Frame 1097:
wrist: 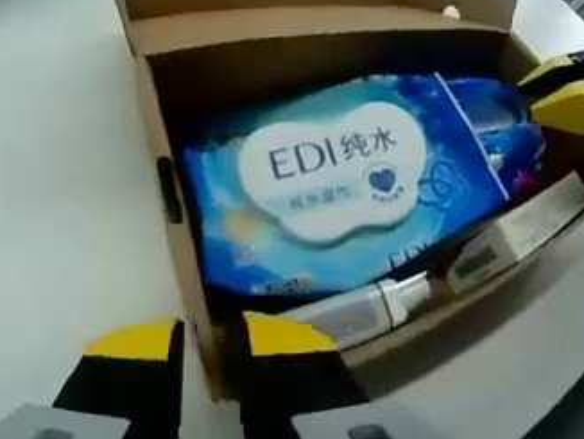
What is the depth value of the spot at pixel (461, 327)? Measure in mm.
229
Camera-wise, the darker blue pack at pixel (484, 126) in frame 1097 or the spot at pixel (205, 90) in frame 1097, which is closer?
spot at pixel (205, 90) in frame 1097
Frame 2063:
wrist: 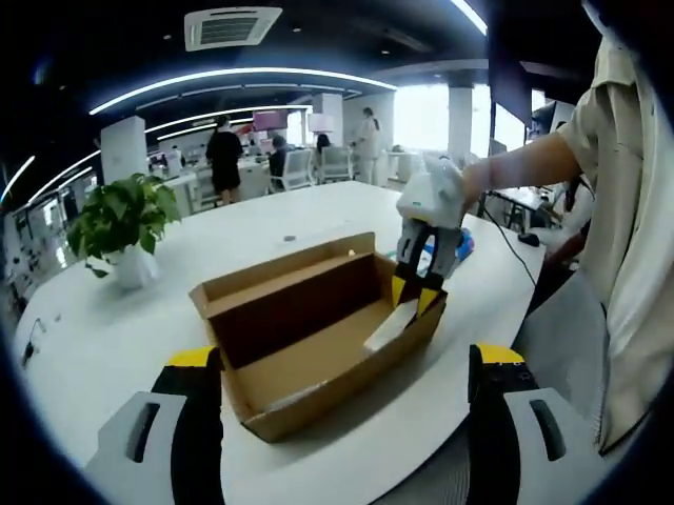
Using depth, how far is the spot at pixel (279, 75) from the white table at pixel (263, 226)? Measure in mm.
5043
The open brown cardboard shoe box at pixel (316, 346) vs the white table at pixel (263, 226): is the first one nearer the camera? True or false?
True.
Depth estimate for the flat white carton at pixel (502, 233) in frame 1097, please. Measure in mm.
188
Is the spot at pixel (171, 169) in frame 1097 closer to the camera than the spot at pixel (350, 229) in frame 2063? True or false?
True.
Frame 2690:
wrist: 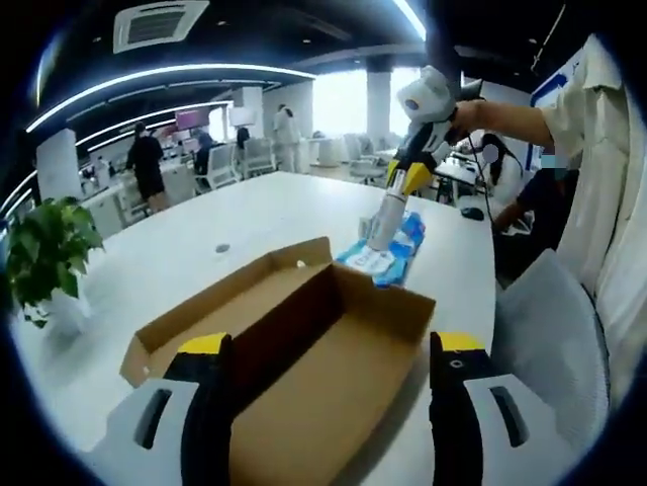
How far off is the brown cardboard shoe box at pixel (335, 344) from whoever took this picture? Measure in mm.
273
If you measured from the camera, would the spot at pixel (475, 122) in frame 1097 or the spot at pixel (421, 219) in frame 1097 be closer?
spot at pixel (421, 219) in frame 1097
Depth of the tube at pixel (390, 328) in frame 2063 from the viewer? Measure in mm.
277
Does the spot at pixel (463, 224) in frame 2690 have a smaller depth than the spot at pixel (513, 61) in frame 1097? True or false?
False.
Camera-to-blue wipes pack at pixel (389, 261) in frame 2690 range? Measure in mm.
390
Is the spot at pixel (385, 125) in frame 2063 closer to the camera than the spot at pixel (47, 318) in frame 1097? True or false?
False.
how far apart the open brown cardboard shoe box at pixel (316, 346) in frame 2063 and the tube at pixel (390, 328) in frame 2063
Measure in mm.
115
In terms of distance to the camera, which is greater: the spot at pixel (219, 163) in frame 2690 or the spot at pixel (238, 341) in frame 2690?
spot at pixel (219, 163) in frame 2690
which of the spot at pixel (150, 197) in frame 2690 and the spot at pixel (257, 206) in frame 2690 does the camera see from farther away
spot at pixel (150, 197) in frame 2690
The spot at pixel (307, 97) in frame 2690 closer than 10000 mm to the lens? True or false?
True.
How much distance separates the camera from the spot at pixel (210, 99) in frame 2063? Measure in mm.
3938
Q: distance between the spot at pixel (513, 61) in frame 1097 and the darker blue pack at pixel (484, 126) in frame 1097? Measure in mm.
80
